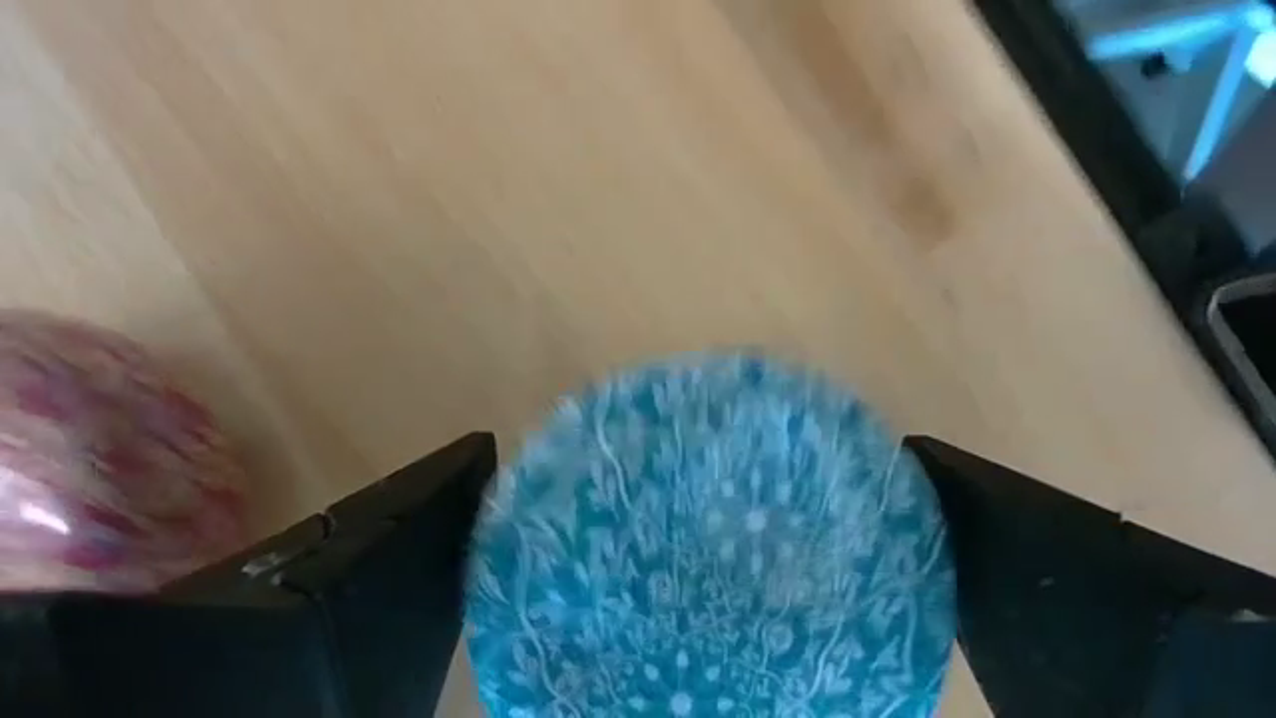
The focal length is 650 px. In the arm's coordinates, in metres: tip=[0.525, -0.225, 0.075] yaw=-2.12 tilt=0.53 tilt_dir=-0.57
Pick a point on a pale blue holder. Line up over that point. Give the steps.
Pale blue holder: pixel (708, 539)
Where the gripper would land: (702, 477)
Gap right in the picture ≈ -0.002 m
Gap up in the picture ≈ -0.008 m
Picture right, in the arm's axes = (cos(yaw), sin(yaw)) = (cos(-2.12), sin(-2.12)) = (-0.522, -0.853)
Picture up, in the arm's axes = (-sin(yaw), cos(yaw)) = (0.853, -0.522)
Move = gap right · picture right + gap up · picture up = -0.002 · (-0.522, -0.853) + (-0.008) · (0.853, -0.522) = (-0.006, 0.006) m
Goal = tip + move = (0.525, -0.225) + (-0.006, 0.006) = (0.519, -0.219) m
Distance to move = √((-0.006)² + 0.006²) = 0.008 m
Lined up before moving (within 0.02 m)? 0.008 < 0.02, so yes
